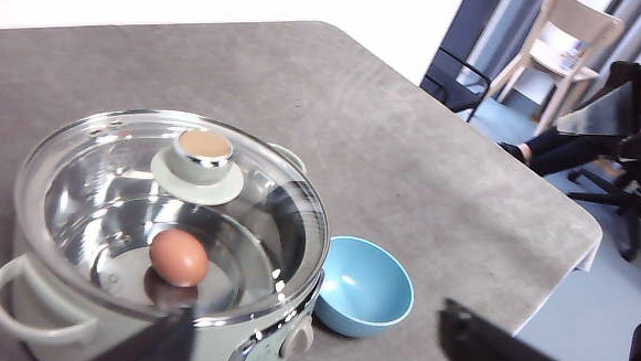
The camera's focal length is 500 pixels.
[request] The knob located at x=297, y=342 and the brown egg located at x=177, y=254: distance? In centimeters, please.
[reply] 12.7 cm
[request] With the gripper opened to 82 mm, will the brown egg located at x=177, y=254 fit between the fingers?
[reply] yes
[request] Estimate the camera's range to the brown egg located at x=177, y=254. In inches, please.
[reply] 16.8 in
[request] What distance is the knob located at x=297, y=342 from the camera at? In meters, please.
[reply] 0.402 m
